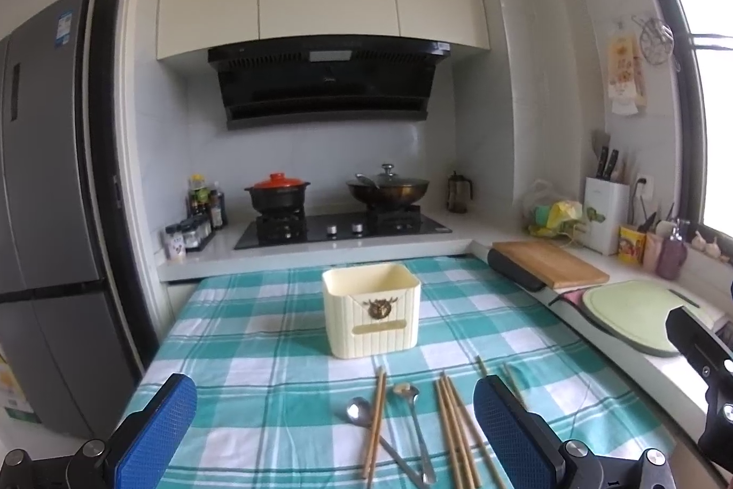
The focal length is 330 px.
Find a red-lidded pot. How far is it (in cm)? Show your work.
Pixel: (275, 195)
Endpoints: (251, 197), (305, 189)
Size in the image = √((305 − 251)² + (197 − 189)²) = 55 px
Real size ≈ 20.1 cm
Distance from the camera = focal length × real size ÷ size in the image = 330 × 20.1 ÷ 55 = 120.6 cm
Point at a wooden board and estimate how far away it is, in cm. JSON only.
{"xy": [557, 268], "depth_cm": 69.3}
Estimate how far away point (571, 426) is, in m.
0.353
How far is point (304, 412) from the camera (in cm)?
45.8
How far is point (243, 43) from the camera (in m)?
0.890
